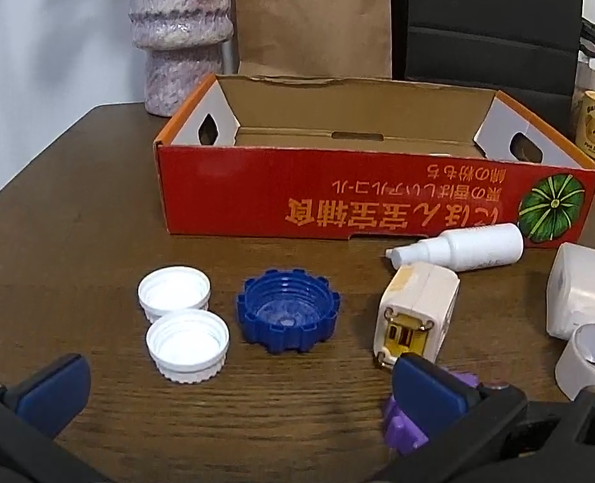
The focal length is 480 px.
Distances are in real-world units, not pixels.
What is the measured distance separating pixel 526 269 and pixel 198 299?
0.231 m

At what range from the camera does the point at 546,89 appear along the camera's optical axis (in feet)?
1.856

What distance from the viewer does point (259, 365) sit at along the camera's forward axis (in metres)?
0.239

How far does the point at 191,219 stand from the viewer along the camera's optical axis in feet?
1.095

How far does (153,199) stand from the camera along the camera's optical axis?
0.392 m

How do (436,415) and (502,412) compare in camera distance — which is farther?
(436,415)

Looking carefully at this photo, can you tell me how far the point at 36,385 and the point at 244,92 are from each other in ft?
1.486

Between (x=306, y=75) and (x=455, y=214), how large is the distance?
1.159 ft

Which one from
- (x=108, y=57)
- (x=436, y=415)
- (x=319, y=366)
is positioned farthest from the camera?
(x=108, y=57)

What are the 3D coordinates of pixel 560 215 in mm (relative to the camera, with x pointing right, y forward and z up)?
(205, 327, 19)

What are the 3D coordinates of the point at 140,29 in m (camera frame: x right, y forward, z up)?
(-0.187, 0.519, 0.262)

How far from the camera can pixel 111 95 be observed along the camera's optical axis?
26.72 inches

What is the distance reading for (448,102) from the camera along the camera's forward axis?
1.664 feet

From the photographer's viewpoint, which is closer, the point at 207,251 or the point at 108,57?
the point at 207,251

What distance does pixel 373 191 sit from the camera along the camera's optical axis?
31.9 cm

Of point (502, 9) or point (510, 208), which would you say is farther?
point (502, 9)

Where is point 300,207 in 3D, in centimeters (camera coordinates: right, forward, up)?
(0.2, 32.6, 2.3)

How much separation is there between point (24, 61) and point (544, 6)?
2.563ft

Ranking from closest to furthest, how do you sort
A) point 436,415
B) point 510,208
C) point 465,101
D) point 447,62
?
point 436,415
point 510,208
point 465,101
point 447,62

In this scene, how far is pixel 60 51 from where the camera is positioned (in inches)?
25.05

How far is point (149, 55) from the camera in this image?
0.562 metres

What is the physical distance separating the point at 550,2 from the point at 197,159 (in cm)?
52.2

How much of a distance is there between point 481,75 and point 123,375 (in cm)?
55.0
